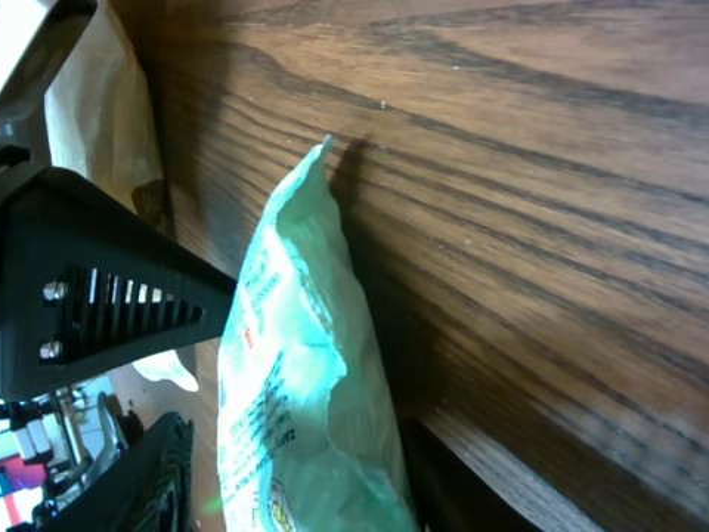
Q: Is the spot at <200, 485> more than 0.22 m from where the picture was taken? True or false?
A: true
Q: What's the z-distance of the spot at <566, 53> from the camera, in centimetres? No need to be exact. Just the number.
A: 7
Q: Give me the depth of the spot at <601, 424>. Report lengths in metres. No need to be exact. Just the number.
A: 0.08
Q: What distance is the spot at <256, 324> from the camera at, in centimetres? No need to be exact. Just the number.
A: 10
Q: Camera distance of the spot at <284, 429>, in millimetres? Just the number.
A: 92
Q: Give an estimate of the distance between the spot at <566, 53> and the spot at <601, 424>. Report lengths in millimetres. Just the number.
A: 57
